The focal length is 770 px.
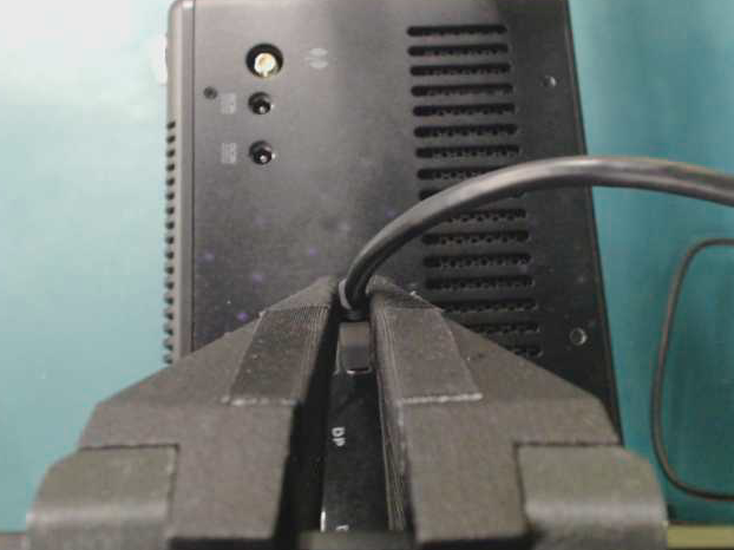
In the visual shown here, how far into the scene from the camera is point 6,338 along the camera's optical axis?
362 millimetres

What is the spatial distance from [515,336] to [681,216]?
235 millimetres

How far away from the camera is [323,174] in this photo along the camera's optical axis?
20.5 centimetres

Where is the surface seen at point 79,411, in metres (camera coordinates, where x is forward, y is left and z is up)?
(0.355, 0.134, -0.063)

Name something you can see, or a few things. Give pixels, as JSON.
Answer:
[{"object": "cable", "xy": [484, 188]}]

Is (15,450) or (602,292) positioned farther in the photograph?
(15,450)

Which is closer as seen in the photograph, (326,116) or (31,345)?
(326,116)

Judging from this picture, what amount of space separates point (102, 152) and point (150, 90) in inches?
1.59

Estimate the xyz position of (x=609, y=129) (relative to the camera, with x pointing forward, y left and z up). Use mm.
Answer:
(403, -127, 76)

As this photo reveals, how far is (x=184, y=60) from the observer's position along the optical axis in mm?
211

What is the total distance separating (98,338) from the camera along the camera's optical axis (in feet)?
1.20

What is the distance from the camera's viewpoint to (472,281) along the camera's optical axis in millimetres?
202

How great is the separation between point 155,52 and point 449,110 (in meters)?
0.23

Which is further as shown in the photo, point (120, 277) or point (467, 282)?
point (120, 277)

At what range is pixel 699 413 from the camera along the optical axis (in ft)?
1.22

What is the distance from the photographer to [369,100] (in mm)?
210

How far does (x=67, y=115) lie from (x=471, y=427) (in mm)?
354

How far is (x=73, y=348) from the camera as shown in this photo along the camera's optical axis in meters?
0.36
